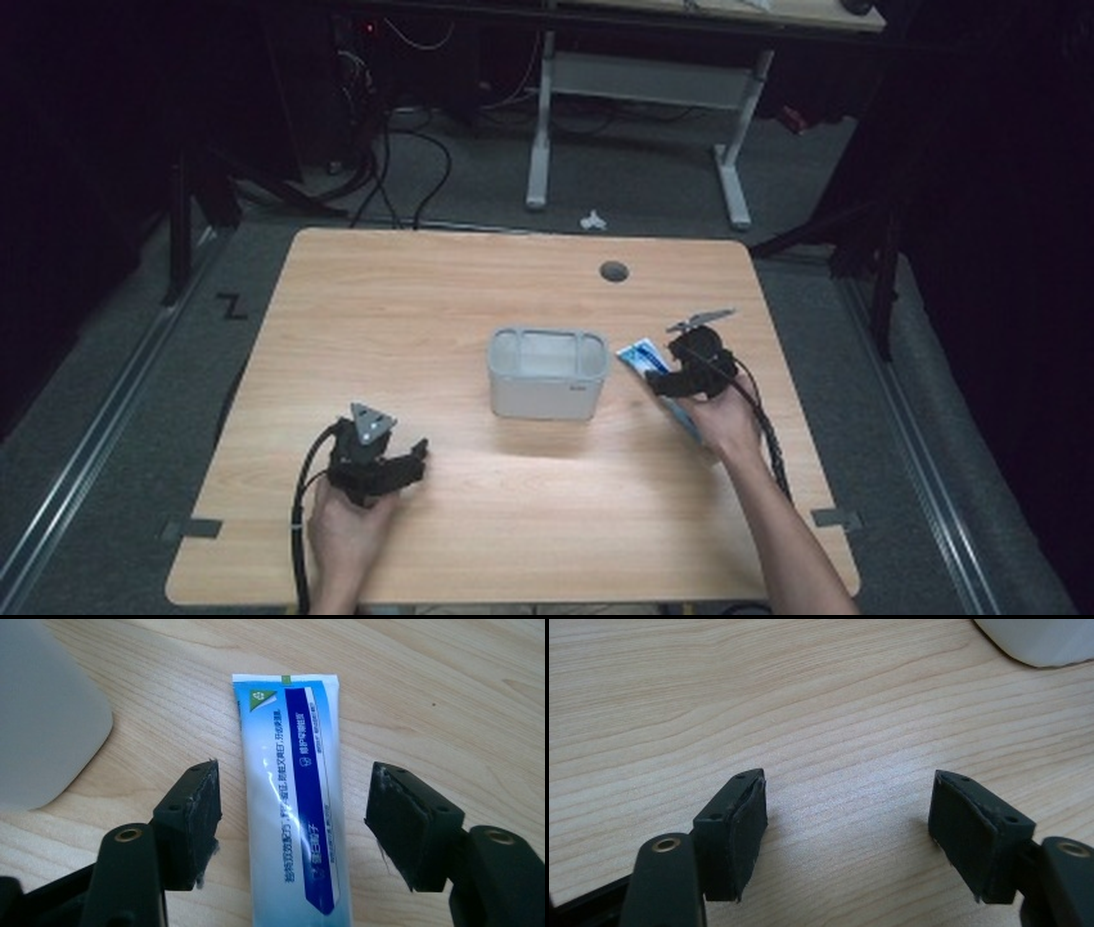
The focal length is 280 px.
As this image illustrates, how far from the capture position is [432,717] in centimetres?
16.1

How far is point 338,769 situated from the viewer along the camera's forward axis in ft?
0.433

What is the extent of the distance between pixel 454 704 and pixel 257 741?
123 millimetres

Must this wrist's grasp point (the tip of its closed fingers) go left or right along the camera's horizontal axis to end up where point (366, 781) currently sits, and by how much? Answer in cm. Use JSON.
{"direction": "right", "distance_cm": 4.2}

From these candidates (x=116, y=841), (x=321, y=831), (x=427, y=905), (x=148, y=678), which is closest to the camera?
(x=116, y=841)

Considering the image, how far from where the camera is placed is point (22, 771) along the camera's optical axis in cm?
10.7

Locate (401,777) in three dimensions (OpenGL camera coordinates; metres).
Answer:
(0.041, -0.001, -0.087)

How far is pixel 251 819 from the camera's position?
0.388 feet

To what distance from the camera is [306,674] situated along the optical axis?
0.513 ft

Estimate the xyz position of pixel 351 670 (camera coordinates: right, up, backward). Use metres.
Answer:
(0.047, 0.062, -0.166)

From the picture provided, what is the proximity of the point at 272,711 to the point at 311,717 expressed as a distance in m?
0.020

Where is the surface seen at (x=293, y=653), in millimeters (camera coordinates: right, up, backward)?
(13, 71, -167)

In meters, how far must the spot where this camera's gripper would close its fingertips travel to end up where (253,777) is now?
0.021

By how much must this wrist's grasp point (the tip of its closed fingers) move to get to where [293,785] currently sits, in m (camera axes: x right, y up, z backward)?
(0.000, 0.001, -0.007)

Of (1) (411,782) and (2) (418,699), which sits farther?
(2) (418,699)

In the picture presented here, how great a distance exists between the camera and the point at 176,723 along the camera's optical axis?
0.492 ft

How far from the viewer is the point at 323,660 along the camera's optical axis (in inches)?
6.57

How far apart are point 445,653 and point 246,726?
0.453 ft

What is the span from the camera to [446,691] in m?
0.167

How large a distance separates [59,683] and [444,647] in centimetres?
20.6

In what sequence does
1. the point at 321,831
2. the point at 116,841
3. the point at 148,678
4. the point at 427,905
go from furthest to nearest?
the point at 148,678
the point at 427,905
the point at 321,831
the point at 116,841

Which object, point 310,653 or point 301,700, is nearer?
point 301,700

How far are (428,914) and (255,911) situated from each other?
86 mm

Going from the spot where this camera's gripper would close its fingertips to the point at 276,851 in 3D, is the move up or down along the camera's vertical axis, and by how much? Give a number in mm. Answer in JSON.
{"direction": "down", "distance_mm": 24}

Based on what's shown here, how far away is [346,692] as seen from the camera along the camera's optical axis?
6.37 inches

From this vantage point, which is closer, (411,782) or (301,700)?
(411,782)

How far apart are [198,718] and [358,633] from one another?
112 mm
